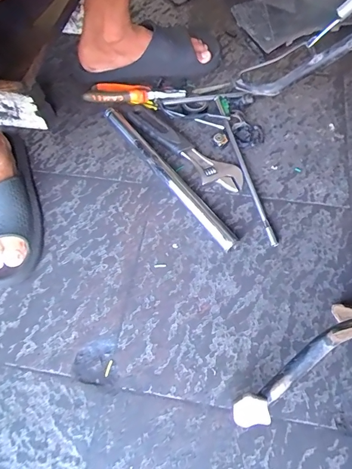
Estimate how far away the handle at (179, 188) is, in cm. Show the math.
Edge pixels: (106, 110), (232, 246)
Actual size across the line of sight: about 29.9 cm
Apparent size = sqrt((232 - 106)^2 + (246 - 110)^2) = 185 px
Focal length: about 350 px
Depth = focal length * actual size / apparent size = 350 * 29.9 / 185 = 56.6 cm
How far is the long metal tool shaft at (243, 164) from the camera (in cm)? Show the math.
Edge pixels: (218, 95), (273, 246)
Actual size across the line of sight: about 25.8 cm
Apparent size = sqrt((273 - 218)^2 + (246 - 95)^2) = 161 px
Depth = focal length * actual size / apparent size = 350 * 25.8 / 161 = 56.1 cm
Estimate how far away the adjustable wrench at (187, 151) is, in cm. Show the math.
Edge pixels: (126, 114), (242, 189)
Actual size across the line of sight: about 23.0 cm
Apparent size = sqrt((242 - 126)^2 + (189 - 114)^2) = 138 px
Depth = focal length * actual size / apparent size = 350 * 23.0 / 138 = 58.3 cm
